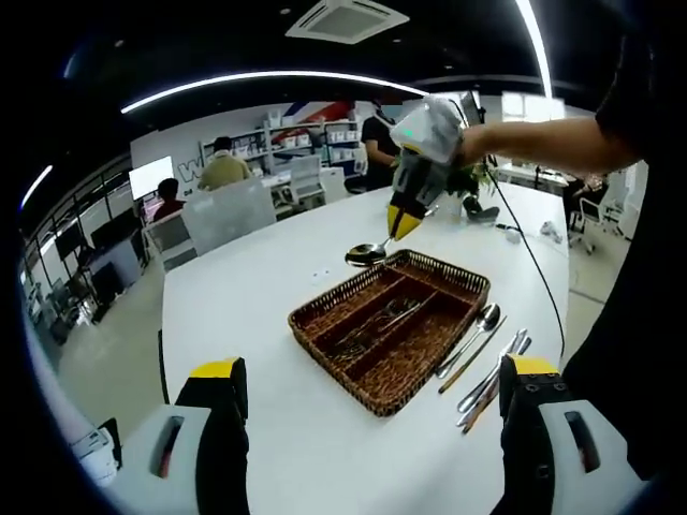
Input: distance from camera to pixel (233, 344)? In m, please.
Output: 0.392 meters.
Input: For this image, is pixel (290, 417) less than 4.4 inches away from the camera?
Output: No.
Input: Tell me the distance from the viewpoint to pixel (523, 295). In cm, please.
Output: 44.5 centimeters.
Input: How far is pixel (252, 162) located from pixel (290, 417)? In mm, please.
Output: 5398 millimeters.
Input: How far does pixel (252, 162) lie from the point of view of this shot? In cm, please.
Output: 433.6 centimeters.
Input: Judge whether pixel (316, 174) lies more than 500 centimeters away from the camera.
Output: No.
